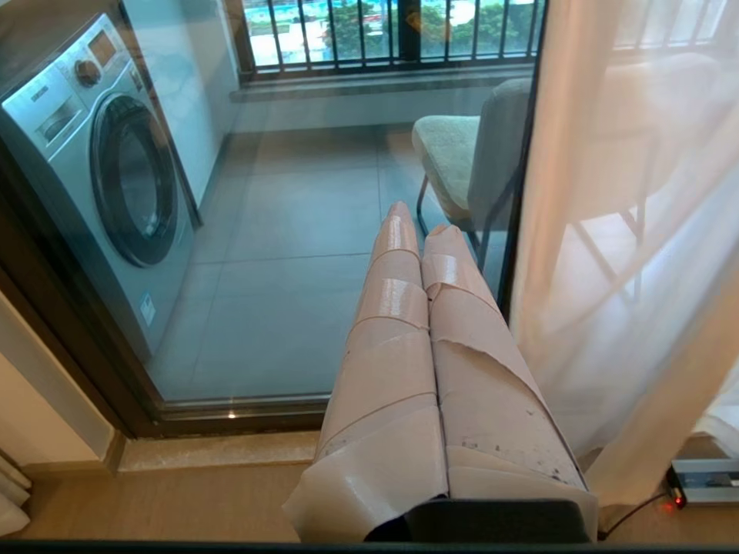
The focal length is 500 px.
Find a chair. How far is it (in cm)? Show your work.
Pixel: (460, 162)
Edge pixels: (421, 159), (512, 175)
Apparent size = sqrt((512 - 421)^2 + (175 - 159)^2) = 92 px
Physical size: about 15.0 cm
Depth = focal length * physical size / apparent size = 500 * 15.0 / 92 = 81.5 cm
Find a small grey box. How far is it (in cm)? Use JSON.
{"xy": [726, 482], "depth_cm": 116.4}
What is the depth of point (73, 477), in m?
1.275
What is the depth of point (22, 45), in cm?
66.7
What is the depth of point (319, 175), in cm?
82.0
